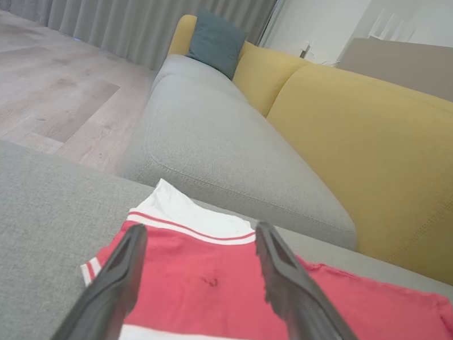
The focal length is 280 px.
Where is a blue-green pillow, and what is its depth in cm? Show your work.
Position in the image: (217, 39)
Opposite edges: (193, 31), (238, 55)
Size in pixels = √((238 - 193)² + (55 - 31)²) = 51 px
Physical size ≈ 43.4 cm
Distance from the camera = focal length × physical size / size in pixels = 280 × 43.4 / 51 = 238.3 cm
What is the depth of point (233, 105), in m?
1.125
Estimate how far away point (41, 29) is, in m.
2.754
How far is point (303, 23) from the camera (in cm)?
221.3
